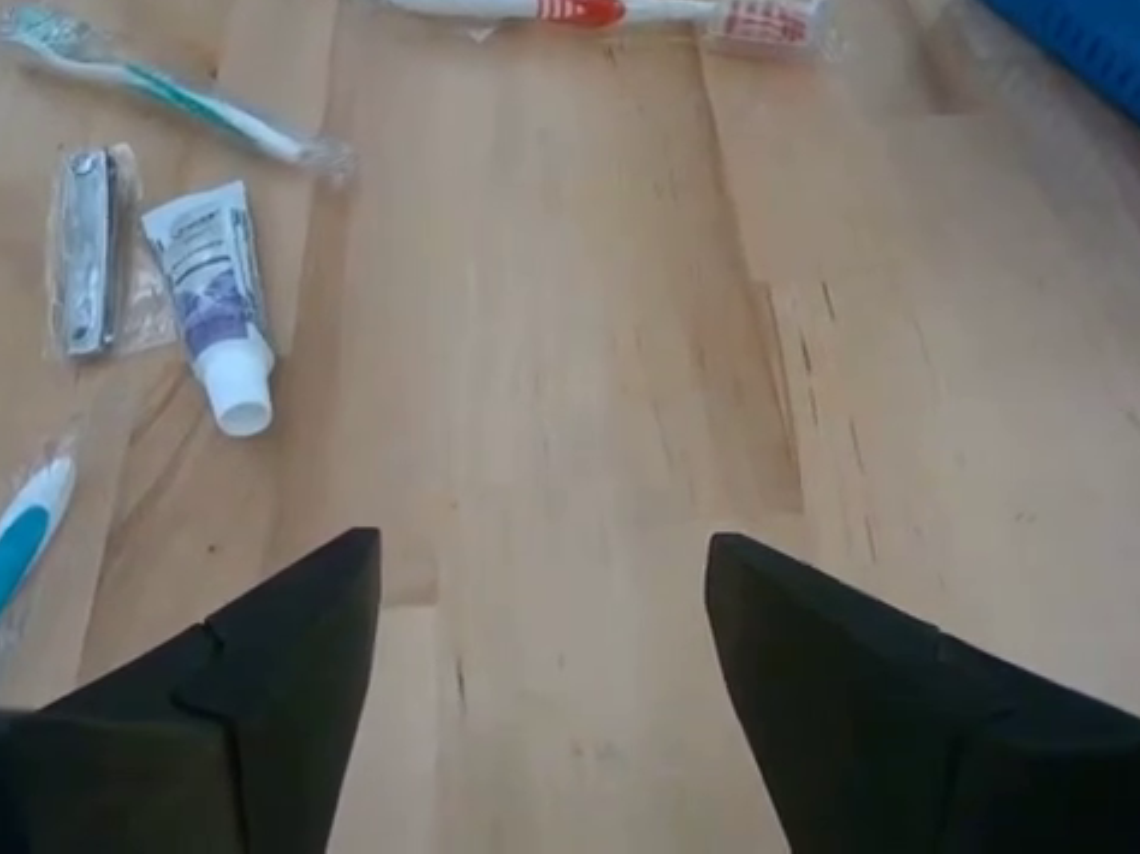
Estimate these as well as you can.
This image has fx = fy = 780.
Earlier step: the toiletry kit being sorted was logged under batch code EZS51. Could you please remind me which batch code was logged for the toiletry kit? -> The toiletry kit was logged under batch code EZS51.
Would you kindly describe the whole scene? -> A light wooden surface is seen from above, with two dark gripper fingers reaching in from the bottom. Small toiletries, several in clear wrappers, lie along the left side and top edge. Part of a blue object shows in the top right corner, and the middle of the surface is clear.
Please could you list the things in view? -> Wrapped toothbrushes, nail clipper, small tube, blue object, wrapped white and teal item, gripper fingers, wooden surface
Give an estimate of the distance between the clipper @ column 85, row 217 and the tube @ column 212, row 301. -> 7.3 centimeters
Tell me how wide the tube @ column 212, row 301 is. -> 2.4 centimeters
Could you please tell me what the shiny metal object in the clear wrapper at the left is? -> A nail clipper
